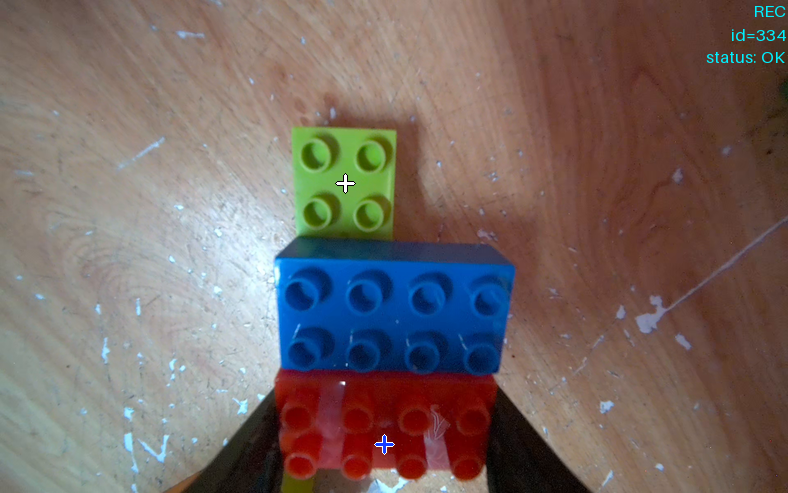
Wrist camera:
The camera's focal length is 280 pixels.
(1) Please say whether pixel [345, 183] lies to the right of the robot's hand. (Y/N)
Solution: N
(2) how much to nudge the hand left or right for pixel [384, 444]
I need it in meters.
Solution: Left 0.001 meters
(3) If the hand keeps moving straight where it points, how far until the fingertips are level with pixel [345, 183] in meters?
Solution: 0.019 meters
